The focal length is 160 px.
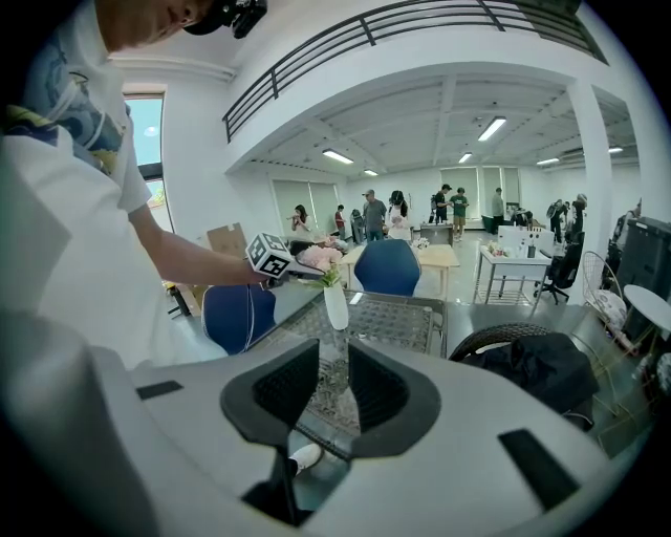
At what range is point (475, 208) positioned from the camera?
4.212 m

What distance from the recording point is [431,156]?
161.77 inches

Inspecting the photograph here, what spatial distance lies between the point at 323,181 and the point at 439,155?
155.56 inches

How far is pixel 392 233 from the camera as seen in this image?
2.220m

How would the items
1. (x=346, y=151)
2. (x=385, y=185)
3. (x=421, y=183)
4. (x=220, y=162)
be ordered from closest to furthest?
(x=220, y=162), (x=346, y=151), (x=421, y=183), (x=385, y=185)

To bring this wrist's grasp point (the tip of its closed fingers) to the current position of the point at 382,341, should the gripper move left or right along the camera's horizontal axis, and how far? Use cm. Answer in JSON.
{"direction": "right", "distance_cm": 16.4}

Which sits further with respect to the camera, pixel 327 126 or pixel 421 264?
pixel 327 126

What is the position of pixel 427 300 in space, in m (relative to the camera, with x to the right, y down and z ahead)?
(0.400, 0.161, 0.621)

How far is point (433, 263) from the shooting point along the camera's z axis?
1476mm

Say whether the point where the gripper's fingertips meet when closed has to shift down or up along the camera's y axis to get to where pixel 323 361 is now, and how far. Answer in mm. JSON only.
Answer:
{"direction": "down", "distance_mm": 254}

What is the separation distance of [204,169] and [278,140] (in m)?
1.556

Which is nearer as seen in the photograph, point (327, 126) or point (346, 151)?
point (327, 126)

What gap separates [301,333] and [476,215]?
6.479m

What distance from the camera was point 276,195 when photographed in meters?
3.853

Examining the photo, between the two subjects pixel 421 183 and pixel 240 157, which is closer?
pixel 240 157

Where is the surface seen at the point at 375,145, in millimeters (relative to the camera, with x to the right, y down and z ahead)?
(1006, -2906, 3301)

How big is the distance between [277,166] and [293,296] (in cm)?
343.4

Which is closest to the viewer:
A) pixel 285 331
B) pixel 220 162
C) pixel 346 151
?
pixel 285 331

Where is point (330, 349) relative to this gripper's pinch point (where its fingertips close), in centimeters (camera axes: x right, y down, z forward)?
(-0.7, 23.6, 38.4)

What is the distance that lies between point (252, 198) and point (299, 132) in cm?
180.3

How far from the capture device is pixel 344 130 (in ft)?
8.044

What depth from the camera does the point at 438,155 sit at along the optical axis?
143.26 inches

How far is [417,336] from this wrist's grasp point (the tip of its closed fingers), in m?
0.496

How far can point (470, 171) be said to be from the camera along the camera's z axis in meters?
3.905

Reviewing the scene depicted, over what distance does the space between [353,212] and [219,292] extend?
16.972 ft

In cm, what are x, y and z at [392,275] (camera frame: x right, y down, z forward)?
(38.0, 7.8, 100.5)

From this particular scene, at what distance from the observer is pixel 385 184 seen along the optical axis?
17.668 ft
